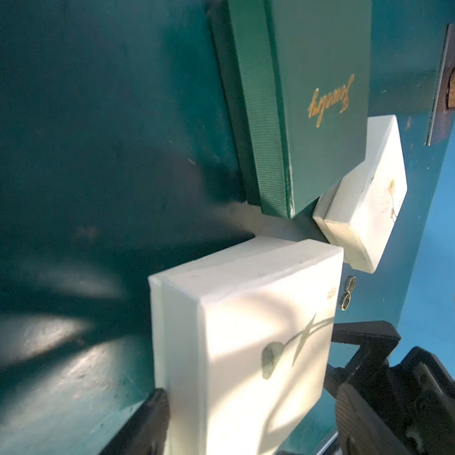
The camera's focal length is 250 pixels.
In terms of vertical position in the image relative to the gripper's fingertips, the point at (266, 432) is further down.
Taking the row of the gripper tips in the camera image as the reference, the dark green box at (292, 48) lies above it.
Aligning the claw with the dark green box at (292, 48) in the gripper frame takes 0.014 meters to the right and 0.105 meters up.
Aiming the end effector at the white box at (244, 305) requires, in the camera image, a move up.
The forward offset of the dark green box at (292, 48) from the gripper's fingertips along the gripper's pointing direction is 0.053 meters.
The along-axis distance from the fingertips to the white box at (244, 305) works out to 0.009 meters.
